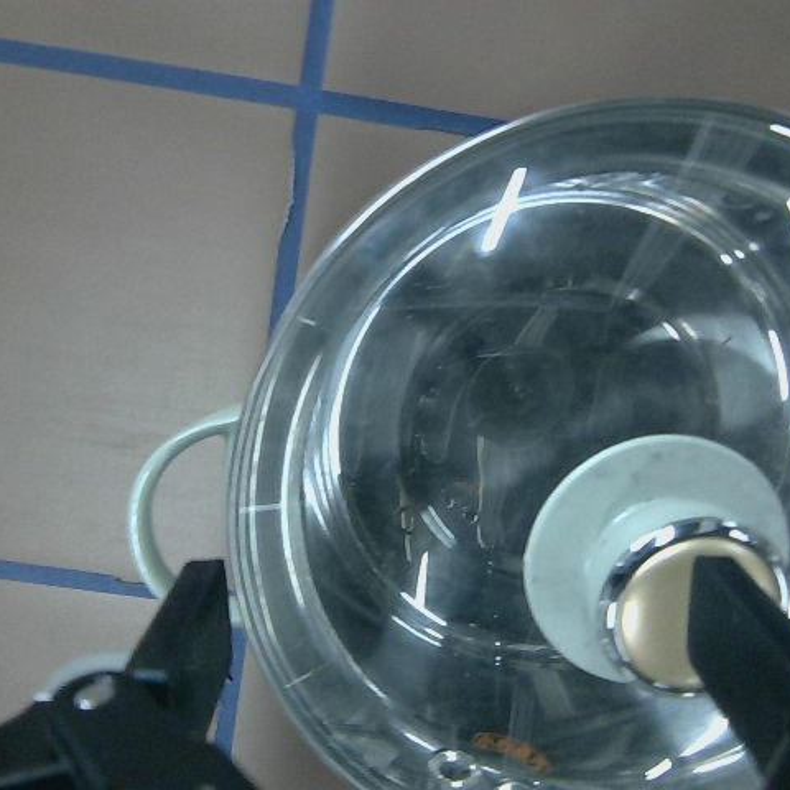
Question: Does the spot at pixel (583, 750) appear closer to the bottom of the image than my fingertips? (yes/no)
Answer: yes

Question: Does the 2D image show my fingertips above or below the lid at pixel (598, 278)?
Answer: below

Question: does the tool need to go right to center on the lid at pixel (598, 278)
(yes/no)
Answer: yes

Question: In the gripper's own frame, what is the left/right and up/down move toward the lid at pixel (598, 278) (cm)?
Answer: 6.3 to the right, 5.2 up

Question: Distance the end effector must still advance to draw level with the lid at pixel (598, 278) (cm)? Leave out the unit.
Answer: 16.1

